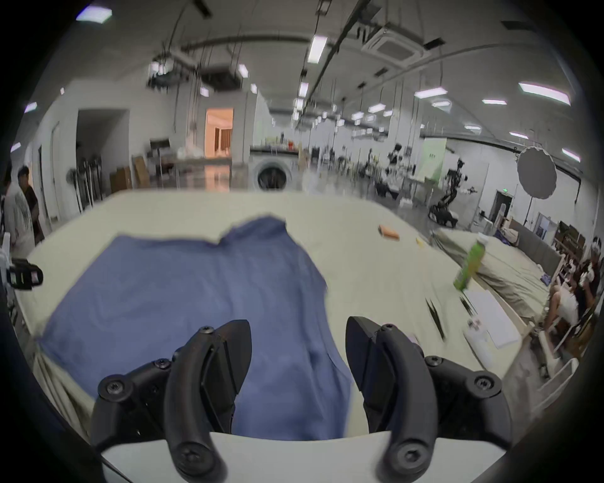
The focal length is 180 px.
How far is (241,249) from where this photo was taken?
453 mm

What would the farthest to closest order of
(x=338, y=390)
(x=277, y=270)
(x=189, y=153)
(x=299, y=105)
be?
(x=299, y=105) > (x=189, y=153) > (x=277, y=270) > (x=338, y=390)

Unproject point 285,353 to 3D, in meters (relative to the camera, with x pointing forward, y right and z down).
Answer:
(0.237, -0.025, 0.168)

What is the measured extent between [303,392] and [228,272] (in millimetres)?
291

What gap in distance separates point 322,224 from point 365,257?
0.238 m

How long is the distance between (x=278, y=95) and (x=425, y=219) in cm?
749.7

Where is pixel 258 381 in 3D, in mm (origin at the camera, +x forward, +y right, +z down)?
(192, -60, 191)

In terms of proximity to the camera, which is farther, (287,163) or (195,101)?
(195,101)

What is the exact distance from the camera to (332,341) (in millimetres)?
263

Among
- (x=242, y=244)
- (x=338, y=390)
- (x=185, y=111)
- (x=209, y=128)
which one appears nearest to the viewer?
(x=338, y=390)

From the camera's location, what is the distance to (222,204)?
0.769 metres

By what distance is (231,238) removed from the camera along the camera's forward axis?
0.459 metres

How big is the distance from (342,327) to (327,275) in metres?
0.145

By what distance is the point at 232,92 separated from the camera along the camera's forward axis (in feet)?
15.540

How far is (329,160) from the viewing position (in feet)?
24.339

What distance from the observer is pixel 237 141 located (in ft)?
18.898

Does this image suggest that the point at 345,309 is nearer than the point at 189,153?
Yes

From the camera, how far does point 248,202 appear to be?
32.84 inches

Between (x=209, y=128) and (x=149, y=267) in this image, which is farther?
(x=209, y=128)

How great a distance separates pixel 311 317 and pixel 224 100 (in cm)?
761.5

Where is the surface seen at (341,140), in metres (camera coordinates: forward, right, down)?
(7.019, 1.731, -4.522)

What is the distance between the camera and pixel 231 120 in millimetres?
5372

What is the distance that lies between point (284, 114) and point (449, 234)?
7843 millimetres
